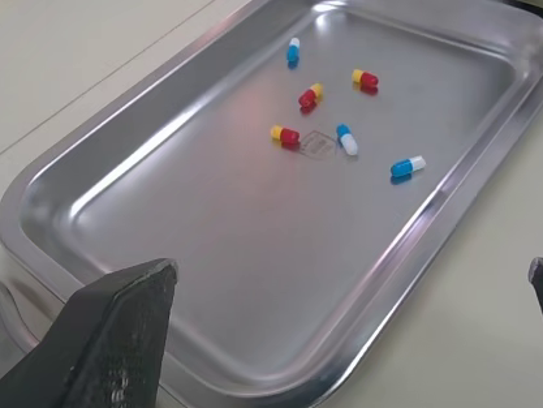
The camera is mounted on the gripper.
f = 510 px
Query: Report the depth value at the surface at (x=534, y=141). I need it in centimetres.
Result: 27.4 cm.
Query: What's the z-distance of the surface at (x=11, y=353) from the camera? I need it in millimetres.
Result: 240 mm.
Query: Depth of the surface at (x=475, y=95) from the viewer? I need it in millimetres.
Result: 305 mm.
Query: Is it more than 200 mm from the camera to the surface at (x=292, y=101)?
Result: Yes.
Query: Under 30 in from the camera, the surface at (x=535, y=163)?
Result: Yes.
